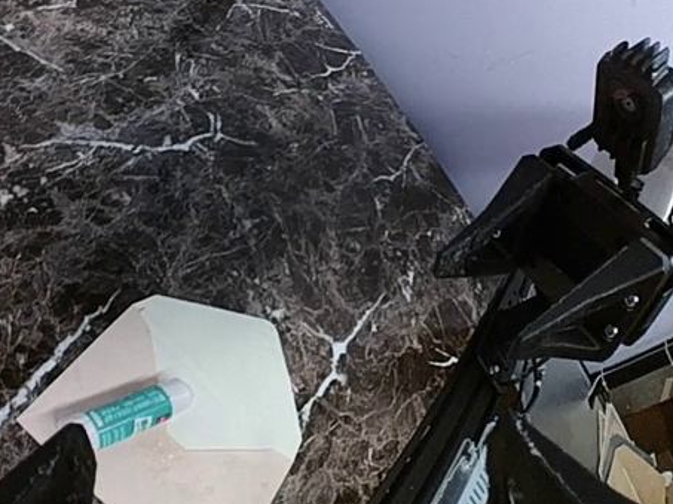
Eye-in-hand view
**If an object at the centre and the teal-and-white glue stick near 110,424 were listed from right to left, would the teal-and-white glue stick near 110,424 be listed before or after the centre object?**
after

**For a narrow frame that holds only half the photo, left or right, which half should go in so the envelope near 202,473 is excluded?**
right

